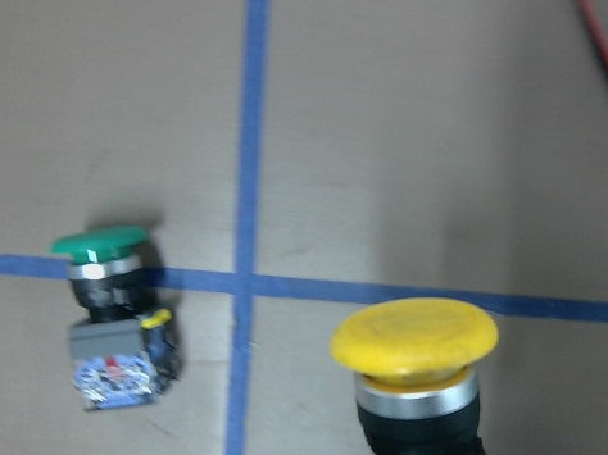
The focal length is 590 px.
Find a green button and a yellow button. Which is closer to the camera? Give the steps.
Green button: pixel (103, 244), depth ≈ 24.8 cm
Yellow button: pixel (405, 340), depth ≈ 12.9 cm
Compare the depths: 12.9 < 24.8
Closer: yellow button
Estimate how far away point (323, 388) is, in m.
0.287
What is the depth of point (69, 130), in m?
0.269
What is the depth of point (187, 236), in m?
0.276
